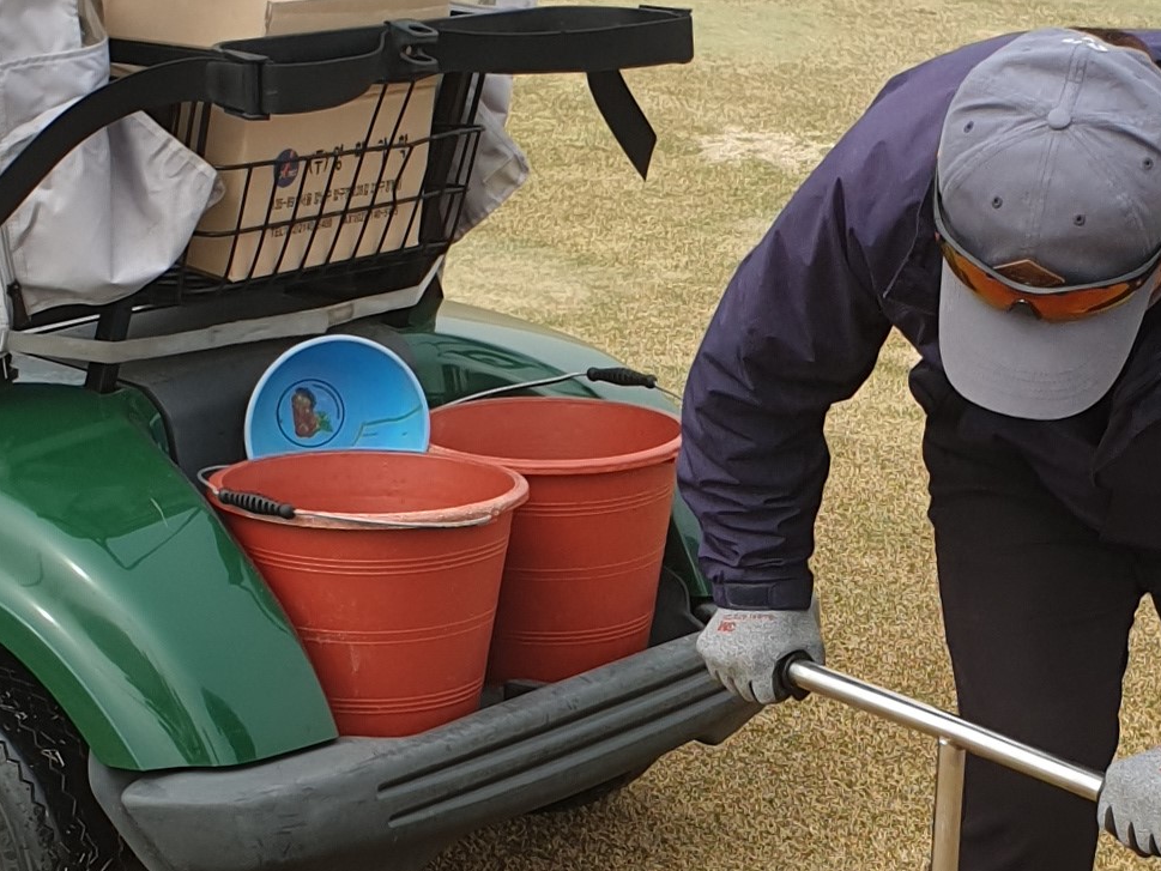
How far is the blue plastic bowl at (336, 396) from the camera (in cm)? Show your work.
Opposite edges: (245, 412), (427, 402)
Real size ≈ 23.7 cm
Apparent size = √((427 − 245)² + (412 − 402)²) = 182 px
Focal length ≈ 3310 px
Depth = focal length × real size ÷ apparent size = 3310 × 23.7 ÷ 182 = 431.0 cm
